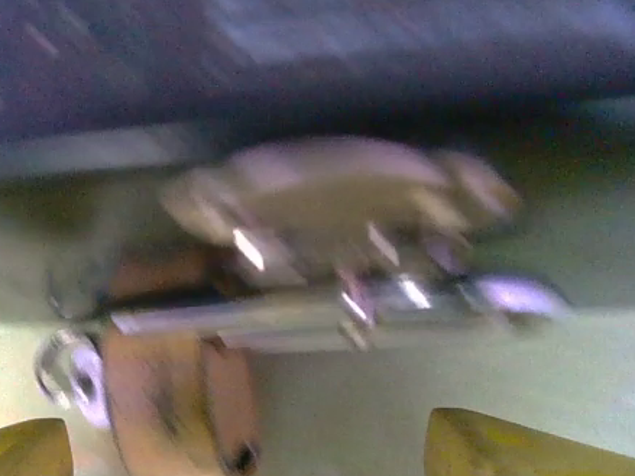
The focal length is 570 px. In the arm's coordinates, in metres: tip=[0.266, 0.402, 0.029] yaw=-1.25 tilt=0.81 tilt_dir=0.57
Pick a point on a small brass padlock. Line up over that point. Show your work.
Small brass padlock: at (175, 408)
Spot straight below the gripper: (253, 440)
Error right in the picture: about -0.010 m
Error up in the picture: about 0.005 m
Picture right, in the arm's axes = (cos(yaw), sin(yaw)) = (cos(-1.25), sin(-1.25)) = (0.315, -0.949)
Picture up, in the arm's axes = (-sin(yaw), cos(yaw)) = (0.949, 0.315)
Move = error right * picture right + error up * picture up = -0.010 * (0.315, -0.949) + 0.005 * (0.949, 0.315) = (0.002, 0.011) m
Target = tip + move = (0.266, 0.402) + (0.002, 0.011) = (0.268, 0.413) m
Distance to move = sqrt(0.002^2 + 0.011^2) = 0.011 m
Lined up already (within 0.02 m)? 0.011 < 0.02, so yes
